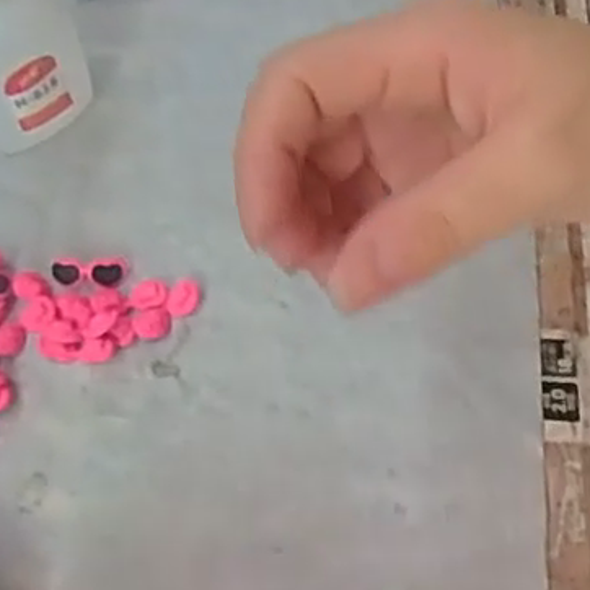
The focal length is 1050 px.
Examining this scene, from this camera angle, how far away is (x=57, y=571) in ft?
1.022

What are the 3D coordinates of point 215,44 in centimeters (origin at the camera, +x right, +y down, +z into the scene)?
(-2.9, -9.2, 38.5)

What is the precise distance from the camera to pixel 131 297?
1.112 feet

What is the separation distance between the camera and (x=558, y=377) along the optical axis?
0.336 m

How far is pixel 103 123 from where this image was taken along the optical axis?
0.367m

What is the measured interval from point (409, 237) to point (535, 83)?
0.043 metres

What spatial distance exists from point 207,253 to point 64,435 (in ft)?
0.243

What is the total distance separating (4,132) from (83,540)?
14.4 centimetres

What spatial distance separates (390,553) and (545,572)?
0.046 m

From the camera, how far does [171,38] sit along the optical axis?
0.384m

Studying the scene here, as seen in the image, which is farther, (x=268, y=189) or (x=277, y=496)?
(x=277, y=496)

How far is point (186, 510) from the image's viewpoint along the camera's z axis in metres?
0.317

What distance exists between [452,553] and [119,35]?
0.216m

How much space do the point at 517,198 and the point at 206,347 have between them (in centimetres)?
14.3

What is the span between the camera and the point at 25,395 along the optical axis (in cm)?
33.2

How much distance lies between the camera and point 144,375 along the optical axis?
0.334 m

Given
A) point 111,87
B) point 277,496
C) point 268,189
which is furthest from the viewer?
point 111,87

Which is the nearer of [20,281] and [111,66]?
[20,281]

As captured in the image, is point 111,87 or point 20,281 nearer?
point 20,281

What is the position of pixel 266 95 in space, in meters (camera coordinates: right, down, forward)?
(-0.006, -0.043, 0.226)

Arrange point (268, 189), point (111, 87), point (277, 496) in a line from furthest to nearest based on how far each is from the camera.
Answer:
point (111, 87) → point (277, 496) → point (268, 189)

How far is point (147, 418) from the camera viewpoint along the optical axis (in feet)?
1.079

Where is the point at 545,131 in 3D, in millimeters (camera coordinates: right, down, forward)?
(53, -35, 219)
